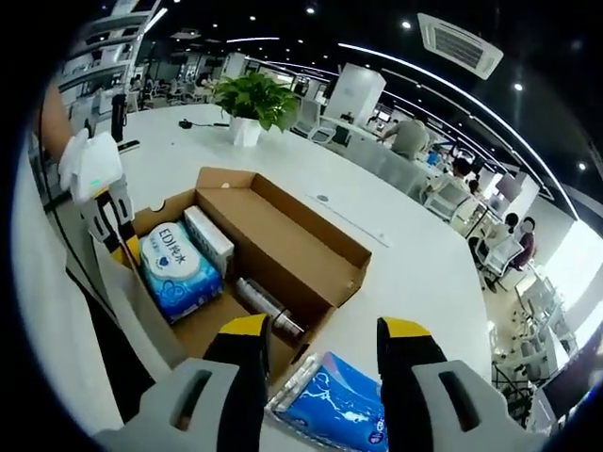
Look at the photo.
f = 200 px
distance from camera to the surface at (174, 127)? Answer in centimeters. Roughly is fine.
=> Approximately 73 cm.
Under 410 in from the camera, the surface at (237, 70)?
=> yes
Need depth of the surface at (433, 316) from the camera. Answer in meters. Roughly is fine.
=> It's roughly 0.38 m from the lens.
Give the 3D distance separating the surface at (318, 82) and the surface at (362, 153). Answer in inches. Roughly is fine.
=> Estimated: 207 in.
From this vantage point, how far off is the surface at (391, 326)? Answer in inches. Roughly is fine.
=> Somewhere near 4 in.
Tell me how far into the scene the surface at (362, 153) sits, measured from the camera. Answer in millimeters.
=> Maybe 1313 mm.
